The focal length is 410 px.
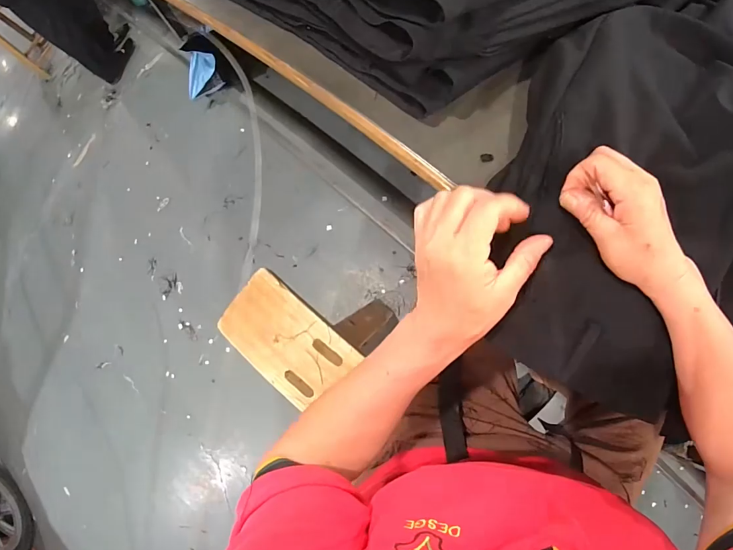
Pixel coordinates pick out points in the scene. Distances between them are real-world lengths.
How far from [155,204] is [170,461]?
882mm

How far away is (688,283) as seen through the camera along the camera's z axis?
0.722 feet

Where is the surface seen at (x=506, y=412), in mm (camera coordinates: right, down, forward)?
(177, 177, 477)

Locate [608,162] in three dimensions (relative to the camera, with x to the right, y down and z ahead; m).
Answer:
(0.165, -0.078, 0.236)

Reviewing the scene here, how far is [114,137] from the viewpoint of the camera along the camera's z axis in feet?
4.38

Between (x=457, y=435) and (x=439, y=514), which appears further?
(x=457, y=435)

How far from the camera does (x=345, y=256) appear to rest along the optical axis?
1159 mm

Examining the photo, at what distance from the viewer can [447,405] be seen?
0.44 m

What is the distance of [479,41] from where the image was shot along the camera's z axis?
265 millimetres

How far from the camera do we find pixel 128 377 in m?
1.23

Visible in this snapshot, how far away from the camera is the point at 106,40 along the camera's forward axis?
1.29 metres

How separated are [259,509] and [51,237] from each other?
5.472ft

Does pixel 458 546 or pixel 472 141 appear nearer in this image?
pixel 458 546

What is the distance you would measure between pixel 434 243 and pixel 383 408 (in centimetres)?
13.2

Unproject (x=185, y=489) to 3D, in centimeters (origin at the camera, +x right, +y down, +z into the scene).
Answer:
(-62.7, 72.0, 113.8)

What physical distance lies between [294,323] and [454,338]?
1.206 feet

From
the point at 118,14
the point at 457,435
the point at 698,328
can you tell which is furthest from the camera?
the point at 118,14

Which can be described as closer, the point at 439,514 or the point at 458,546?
the point at 458,546

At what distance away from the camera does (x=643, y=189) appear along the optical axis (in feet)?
0.71

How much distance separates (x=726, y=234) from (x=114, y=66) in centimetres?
200.8

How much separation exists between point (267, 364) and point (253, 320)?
72 millimetres

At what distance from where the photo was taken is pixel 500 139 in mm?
311

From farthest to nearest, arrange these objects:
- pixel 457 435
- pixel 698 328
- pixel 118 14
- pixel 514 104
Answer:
pixel 118 14 > pixel 457 435 > pixel 514 104 > pixel 698 328
